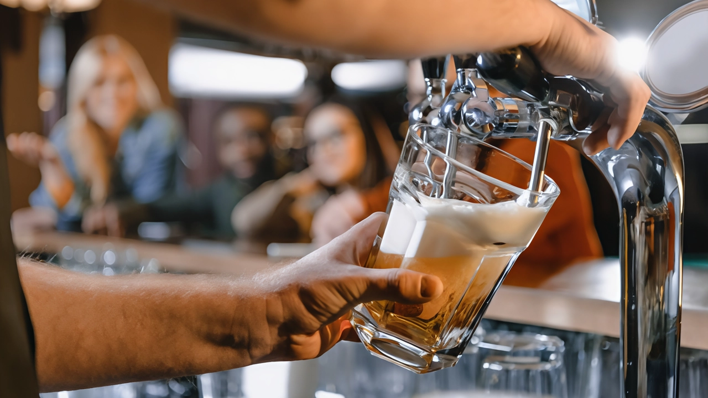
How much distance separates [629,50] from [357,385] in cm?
44

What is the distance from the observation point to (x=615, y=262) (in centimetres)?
126

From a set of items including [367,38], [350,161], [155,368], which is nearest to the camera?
[367,38]

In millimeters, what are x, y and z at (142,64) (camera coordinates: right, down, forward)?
(-1375, -878, 3992)

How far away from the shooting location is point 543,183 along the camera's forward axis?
36 cm

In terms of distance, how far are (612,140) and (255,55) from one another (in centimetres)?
426

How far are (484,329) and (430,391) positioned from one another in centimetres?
22

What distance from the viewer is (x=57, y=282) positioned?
490mm

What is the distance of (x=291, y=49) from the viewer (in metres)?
0.25

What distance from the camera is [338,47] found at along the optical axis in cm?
23

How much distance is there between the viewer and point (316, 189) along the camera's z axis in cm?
283

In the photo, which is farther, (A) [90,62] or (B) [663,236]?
(A) [90,62]

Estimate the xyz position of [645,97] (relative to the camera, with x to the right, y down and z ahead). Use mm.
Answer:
(165, -58, 348)

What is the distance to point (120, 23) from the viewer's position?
3.91m

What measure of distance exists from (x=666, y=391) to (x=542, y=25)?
0.26m

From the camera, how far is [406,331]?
377 millimetres

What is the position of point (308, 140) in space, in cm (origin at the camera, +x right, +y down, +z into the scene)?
(-21, -27, 282)

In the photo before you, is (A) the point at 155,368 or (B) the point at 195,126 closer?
(A) the point at 155,368

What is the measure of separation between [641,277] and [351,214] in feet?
4.06

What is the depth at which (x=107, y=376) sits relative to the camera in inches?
19.0

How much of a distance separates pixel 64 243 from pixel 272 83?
270 cm

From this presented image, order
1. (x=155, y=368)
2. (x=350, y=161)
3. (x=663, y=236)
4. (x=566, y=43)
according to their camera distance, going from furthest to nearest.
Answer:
(x=350, y=161) > (x=155, y=368) > (x=663, y=236) > (x=566, y=43)

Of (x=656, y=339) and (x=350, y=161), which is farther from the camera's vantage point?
(x=350, y=161)
